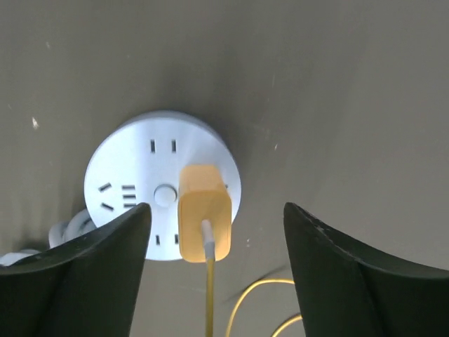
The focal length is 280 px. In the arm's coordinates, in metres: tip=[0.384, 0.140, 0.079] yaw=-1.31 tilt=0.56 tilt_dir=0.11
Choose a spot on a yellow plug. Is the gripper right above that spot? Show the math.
Yellow plug: at (205, 200)
Spot straight below the gripper: (217, 208)
Gap right in the picture ≈ -0.007 m
Gap up in the picture ≈ 0.008 m
Picture right, in the arm's axes = (cos(yaw), sin(yaw)) = (cos(-1.31), sin(-1.31)) = (0.258, -0.966)
Picture up, in the arm's axes = (-sin(yaw), cos(yaw)) = (0.966, 0.258)
Move = gap right * picture right + gap up * picture up = -0.007 * (0.258, -0.966) + 0.008 * (0.966, 0.258) = (0.006, 0.009) m
Goal = tip + move = (0.384, 0.140) + (0.006, 0.009) = (0.390, 0.149) m
Distance to move = sqrt(0.006^2 + 0.009^2) = 0.011 m
Lined up (within 0.02 m)? 0.011 < 0.02, so yes
